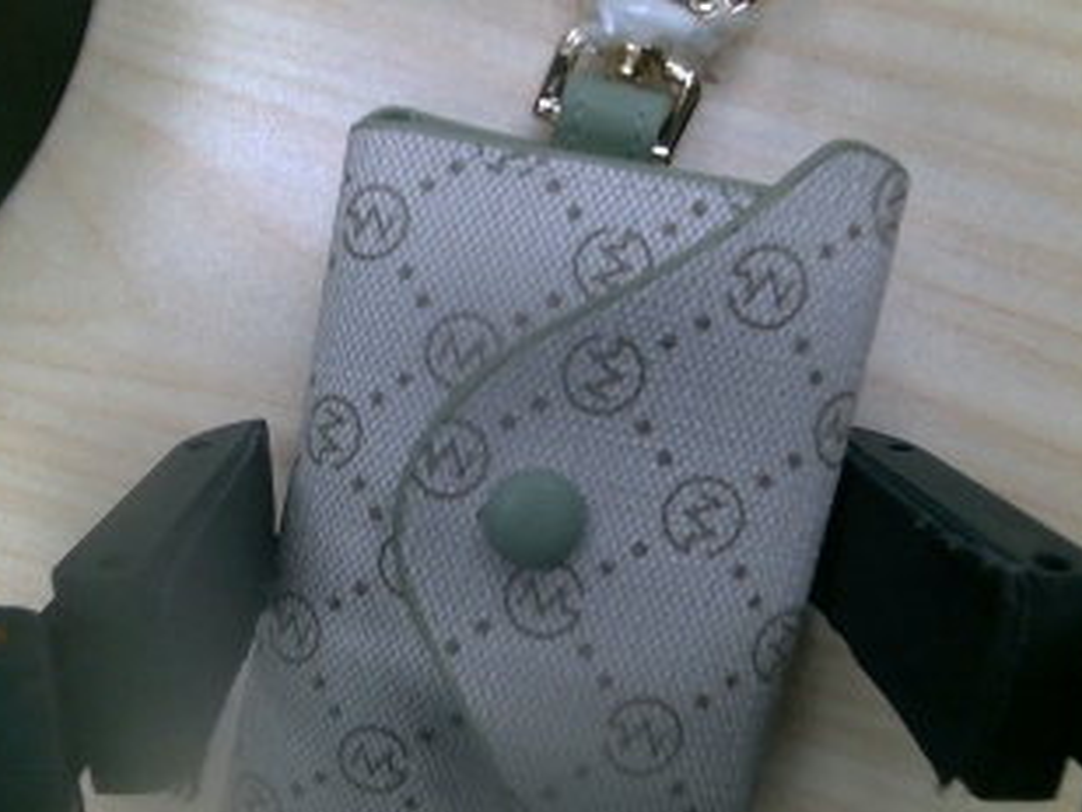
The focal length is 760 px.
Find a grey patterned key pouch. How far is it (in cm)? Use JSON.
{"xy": [569, 526], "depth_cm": 7.7}
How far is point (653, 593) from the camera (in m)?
0.079
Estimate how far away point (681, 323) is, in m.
0.077
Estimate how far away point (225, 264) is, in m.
0.107
